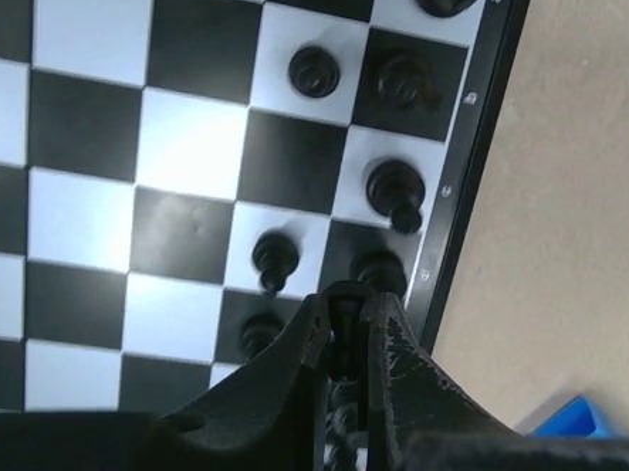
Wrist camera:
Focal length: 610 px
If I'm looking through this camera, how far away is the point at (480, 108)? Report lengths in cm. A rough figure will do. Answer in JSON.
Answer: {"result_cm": 19}
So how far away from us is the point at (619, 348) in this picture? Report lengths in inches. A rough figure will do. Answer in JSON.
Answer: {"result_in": 10}
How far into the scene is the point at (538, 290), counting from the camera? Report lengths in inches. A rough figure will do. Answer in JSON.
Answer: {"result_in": 9}
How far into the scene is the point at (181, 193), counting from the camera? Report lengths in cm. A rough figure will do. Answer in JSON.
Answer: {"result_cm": 20}
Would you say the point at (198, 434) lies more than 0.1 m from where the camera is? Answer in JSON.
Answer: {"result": false}
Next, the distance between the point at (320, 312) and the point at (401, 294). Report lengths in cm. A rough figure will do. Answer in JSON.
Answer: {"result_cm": 9}
